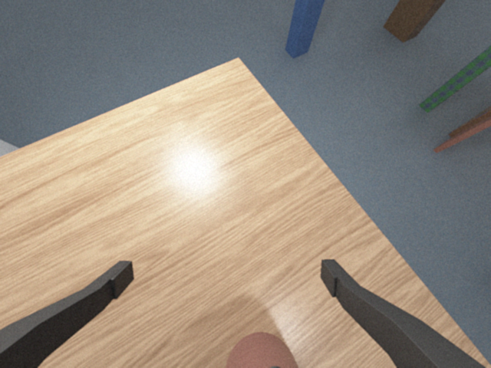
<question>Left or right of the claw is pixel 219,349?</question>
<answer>Left.</answer>
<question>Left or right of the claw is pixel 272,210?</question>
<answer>Right.</answer>
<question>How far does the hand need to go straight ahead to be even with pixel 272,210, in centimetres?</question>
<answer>17.3 cm.</answer>
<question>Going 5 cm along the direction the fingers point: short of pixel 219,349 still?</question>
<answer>Yes.</answer>
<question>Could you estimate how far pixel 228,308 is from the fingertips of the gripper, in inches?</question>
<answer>6.8 in.</answer>
